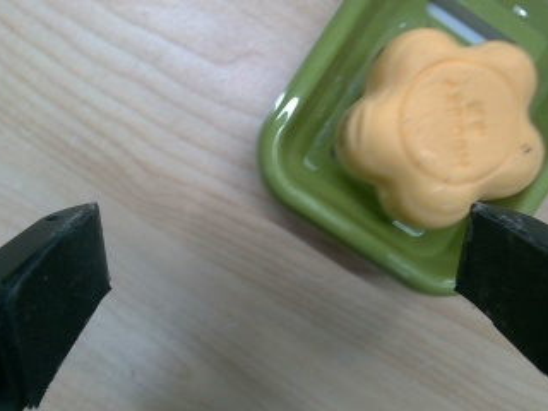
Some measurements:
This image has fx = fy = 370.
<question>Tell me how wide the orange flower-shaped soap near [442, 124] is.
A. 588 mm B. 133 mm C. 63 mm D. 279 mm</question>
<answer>C</answer>
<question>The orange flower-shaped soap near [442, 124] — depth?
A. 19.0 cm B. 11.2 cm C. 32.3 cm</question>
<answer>B</answer>
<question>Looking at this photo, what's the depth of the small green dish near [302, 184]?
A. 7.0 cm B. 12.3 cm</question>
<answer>B</answer>
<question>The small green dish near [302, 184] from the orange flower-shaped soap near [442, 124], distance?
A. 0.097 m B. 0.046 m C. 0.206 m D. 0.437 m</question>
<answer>B</answer>
